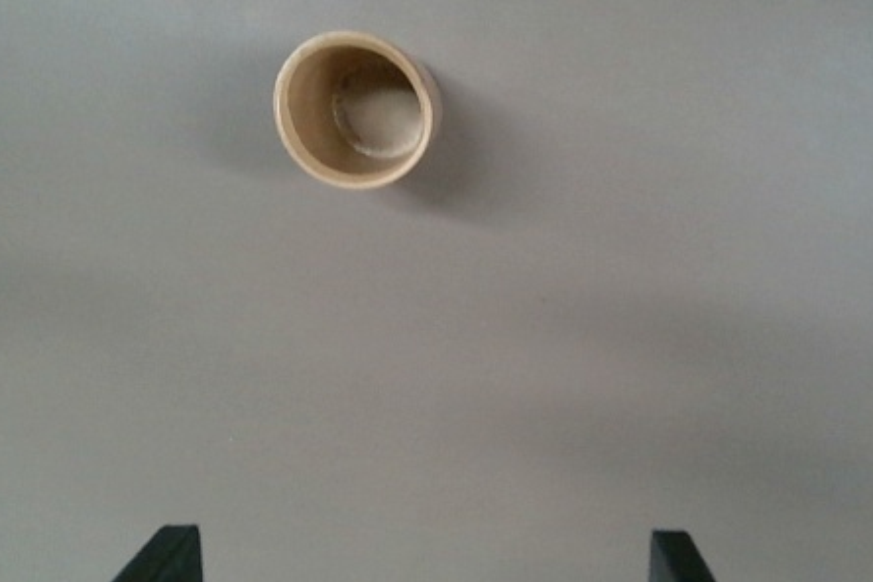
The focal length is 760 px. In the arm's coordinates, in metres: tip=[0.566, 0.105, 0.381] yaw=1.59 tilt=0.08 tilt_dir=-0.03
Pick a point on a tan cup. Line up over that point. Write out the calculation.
Tan cup: at (354, 101)
Going straight down, the gripper lands at: (465, 250)
Gap right in the image: about -0.072 m
Gap up in the image: about 0.104 m
Image right, in the arm's axes = (cos(yaw), sin(yaw)) = (cos(1.59), sin(1.59)) = (-0.019, 1.000)
Image up, in the arm's axes = (-sin(yaw), cos(yaw)) = (-1.000, -0.019)
Move = gap right * image right + gap up * image up = -0.072 * (-0.019, 1.000) + 0.104 * (-1.000, -0.019) = (-0.103, -0.074) m
Goal = tip + move = (0.566, 0.105) + (-0.103, -0.074) = (0.463, 0.031) m
Length of the move = sqrt((-0.103)^2 + (-0.074)^2) = 0.127 m
Lined up to begin with (within 0.02 m)? 0.127 >= 0.02, so no
